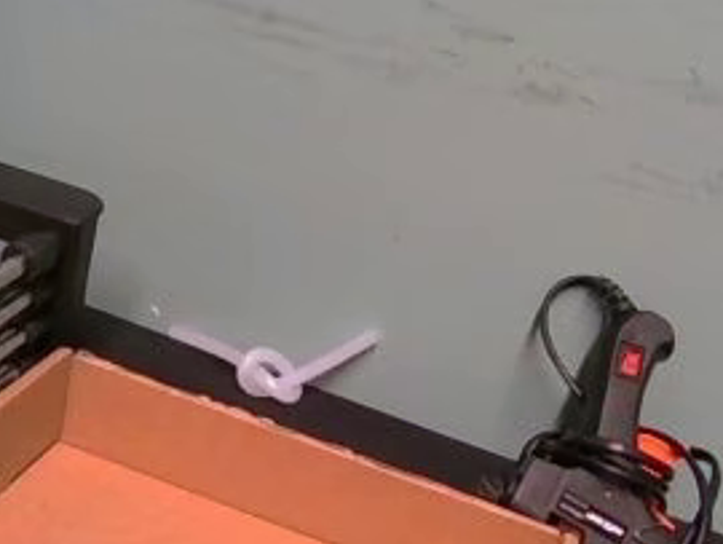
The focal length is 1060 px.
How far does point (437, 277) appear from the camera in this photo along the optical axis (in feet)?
1.482

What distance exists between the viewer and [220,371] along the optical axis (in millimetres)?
484

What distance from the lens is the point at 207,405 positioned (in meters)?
0.381

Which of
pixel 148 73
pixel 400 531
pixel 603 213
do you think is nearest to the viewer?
pixel 400 531

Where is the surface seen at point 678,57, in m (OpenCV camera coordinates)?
(0.118, -0.080, 0.396)

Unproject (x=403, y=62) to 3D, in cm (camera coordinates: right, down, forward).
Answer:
(1.7, -8.3, 42.7)

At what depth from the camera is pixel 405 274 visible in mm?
456

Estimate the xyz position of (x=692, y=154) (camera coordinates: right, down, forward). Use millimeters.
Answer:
(127, -45, 405)

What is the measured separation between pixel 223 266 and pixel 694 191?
207mm

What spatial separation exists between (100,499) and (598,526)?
181 millimetres

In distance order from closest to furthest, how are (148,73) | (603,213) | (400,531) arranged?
1. (400,531)
2. (603,213)
3. (148,73)

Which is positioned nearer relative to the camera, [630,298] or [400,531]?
[400,531]

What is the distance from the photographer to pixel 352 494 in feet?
1.228

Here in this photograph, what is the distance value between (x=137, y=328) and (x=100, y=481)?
0.127m

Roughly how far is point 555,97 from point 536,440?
134 mm

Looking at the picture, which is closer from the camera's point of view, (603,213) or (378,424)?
(603,213)

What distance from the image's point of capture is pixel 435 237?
0.446 m

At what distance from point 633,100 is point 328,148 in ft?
0.414

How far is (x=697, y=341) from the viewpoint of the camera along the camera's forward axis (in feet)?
1.399

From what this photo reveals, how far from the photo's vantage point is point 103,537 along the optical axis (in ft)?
1.180

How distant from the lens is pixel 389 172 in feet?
1.455

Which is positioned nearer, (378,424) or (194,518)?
(194,518)

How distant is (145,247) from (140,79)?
0.253ft
